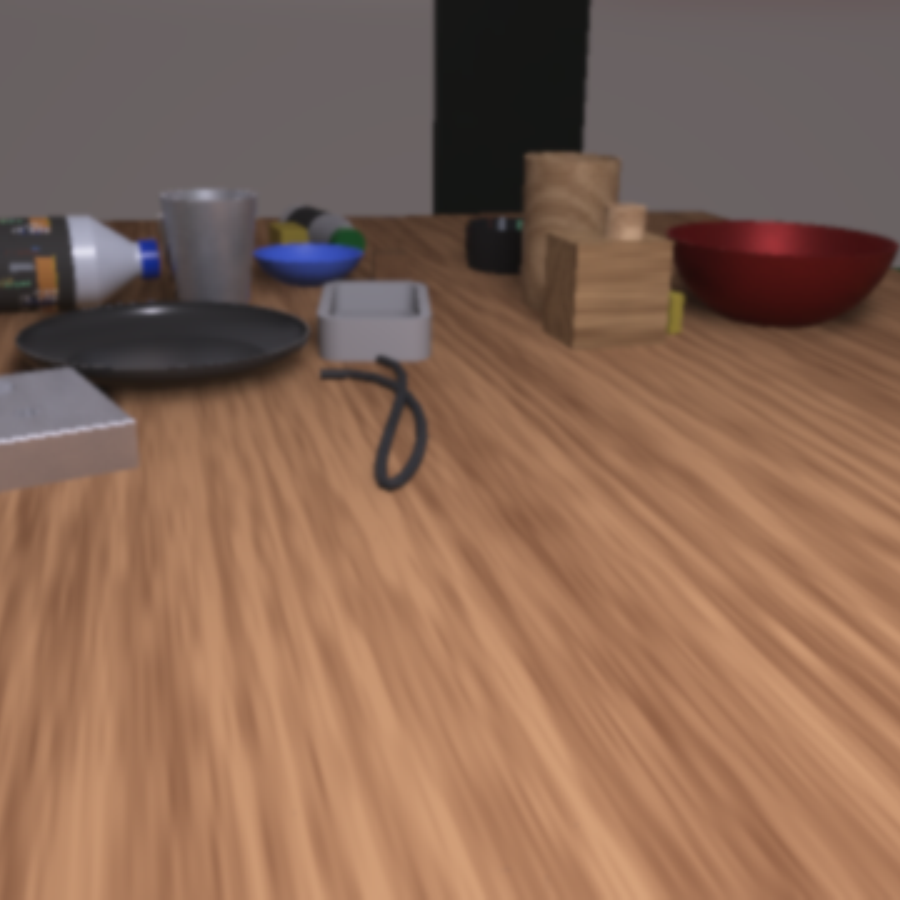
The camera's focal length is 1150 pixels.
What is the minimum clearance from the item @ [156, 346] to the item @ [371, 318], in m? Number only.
0.007
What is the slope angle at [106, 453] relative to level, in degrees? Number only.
90
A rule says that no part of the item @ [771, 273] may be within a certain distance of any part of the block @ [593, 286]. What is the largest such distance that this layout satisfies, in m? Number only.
0.036
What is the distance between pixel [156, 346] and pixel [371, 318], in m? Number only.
0.143
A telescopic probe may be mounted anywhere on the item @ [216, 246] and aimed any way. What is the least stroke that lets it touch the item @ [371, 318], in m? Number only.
0.055
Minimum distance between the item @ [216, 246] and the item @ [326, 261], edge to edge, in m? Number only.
0.072
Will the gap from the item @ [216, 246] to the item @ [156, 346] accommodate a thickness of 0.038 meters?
No.
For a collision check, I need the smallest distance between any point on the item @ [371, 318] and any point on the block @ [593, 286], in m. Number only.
0.083
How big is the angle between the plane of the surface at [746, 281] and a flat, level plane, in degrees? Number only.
64
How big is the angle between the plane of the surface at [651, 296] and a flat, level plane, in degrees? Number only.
90
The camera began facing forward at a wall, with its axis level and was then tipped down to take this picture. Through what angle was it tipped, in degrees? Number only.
20
